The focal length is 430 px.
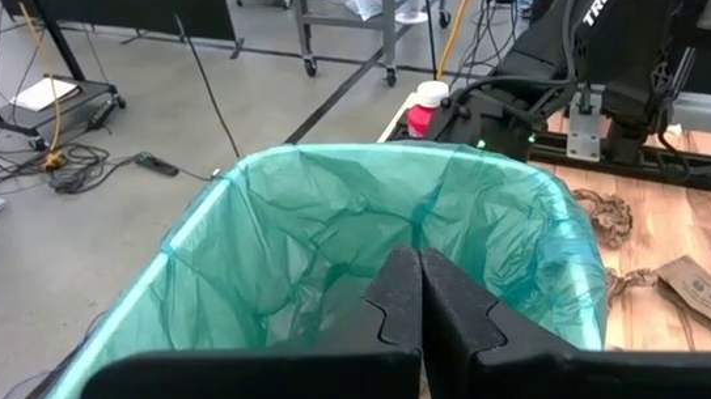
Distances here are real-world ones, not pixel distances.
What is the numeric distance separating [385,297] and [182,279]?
15.3 centimetres

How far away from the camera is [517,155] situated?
413 mm

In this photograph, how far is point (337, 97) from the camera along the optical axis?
263.9 centimetres

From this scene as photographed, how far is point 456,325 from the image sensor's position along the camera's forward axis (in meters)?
0.067

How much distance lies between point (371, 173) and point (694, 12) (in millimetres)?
889

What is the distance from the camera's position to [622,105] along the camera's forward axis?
57.6 cm

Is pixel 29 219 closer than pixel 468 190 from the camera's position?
No

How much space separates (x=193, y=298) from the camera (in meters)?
0.205

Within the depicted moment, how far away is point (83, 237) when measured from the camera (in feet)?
6.036

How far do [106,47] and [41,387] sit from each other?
3093mm

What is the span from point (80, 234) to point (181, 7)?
6.806 ft

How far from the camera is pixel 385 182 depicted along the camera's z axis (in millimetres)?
248

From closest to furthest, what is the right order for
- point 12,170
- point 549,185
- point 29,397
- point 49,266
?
point 549,185 → point 29,397 → point 49,266 → point 12,170

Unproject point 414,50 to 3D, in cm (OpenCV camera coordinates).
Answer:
(43.6, -109.6, 307.0)

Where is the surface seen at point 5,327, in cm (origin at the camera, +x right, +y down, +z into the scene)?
(-117.8, 43.3, 151.1)

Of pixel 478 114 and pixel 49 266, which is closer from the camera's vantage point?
pixel 478 114

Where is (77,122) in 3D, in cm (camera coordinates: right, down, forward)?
(-159.8, -44.8, 253.7)

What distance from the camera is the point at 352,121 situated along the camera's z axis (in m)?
2.410

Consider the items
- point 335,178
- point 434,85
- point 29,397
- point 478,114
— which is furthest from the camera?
point 29,397

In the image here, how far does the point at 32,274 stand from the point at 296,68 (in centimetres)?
198.7

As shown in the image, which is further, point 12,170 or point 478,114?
point 12,170

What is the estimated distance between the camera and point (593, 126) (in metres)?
0.748

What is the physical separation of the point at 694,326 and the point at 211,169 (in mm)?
2053
